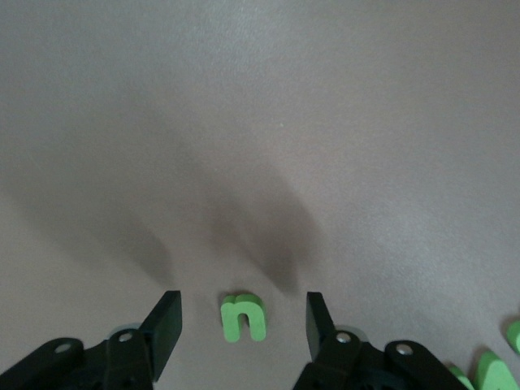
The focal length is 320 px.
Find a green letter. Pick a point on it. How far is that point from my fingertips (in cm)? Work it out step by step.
Where the fingertips would meet: pixel (242, 317), depth: about 16.4 cm
Green letter: pixel (246, 304), depth: about 16.9 cm
Ahead = object depth - fingertip depth = 16.9 - 16.4 = 0.5 cm
Right of the fingertips: about 0.2 cm
Down from the fingertips: about -0.6 cm
Distance = sqrt(ahead^2 + right^2 + down^2) = sqrt(0.5^2 + 0.2^2 + (-0.6)^2) = 0.8 cm
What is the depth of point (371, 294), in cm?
17.0
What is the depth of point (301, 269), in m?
0.169
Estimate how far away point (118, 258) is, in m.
0.175
